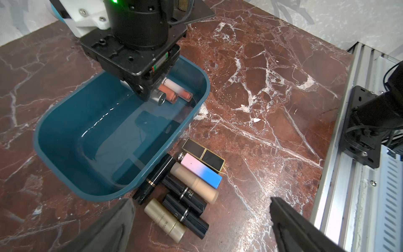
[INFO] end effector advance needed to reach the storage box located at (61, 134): 13cm
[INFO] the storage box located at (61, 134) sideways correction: left by 22cm
